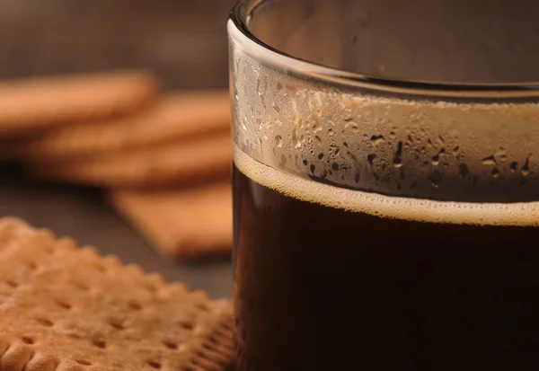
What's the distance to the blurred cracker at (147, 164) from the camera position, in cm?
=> Approx. 39.3 cm.
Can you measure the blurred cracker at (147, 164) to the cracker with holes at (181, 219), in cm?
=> Approx. 2.7 cm.
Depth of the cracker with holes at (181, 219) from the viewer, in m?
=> Approx. 0.372 m.
